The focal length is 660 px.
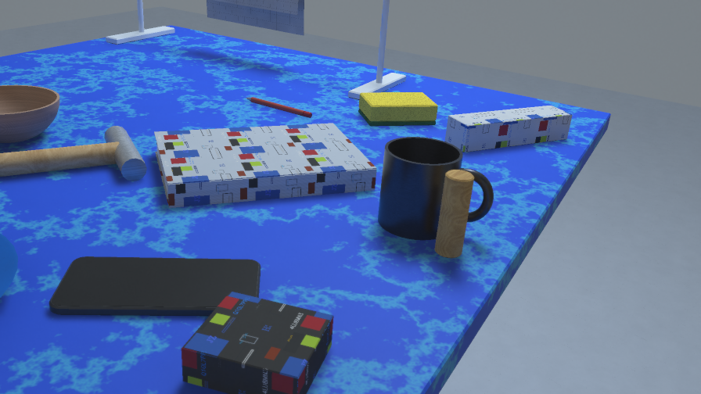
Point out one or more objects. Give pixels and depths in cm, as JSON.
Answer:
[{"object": "box", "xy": [507, 127], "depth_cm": 88.9}, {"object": "mug", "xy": [421, 186], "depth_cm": 61.8}, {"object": "book", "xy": [259, 164], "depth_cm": 71.7}, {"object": "sponge", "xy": [397, 109], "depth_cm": 94.1}]

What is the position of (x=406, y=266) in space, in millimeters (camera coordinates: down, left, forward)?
(63, -51, 595)

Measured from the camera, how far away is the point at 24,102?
2.785 feet

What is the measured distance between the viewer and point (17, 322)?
48.3 centimetres

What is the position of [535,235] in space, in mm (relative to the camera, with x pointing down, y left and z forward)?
(41, -198, 705)

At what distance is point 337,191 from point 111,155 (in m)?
0.258

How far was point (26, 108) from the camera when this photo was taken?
848 millimetres

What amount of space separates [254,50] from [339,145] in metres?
0.602

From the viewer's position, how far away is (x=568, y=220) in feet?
9.014

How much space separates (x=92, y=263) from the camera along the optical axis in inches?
21.58

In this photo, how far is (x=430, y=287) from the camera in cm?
56.7

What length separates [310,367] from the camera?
1.418 feet

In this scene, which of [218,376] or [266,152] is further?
[266,152]

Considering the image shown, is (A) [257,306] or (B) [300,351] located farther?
(A) [257,306]

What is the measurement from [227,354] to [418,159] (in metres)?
0.333

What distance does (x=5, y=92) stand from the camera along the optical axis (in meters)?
0.842

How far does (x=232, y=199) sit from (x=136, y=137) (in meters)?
0.224

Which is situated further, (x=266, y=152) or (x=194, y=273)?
(x=266, y=152)
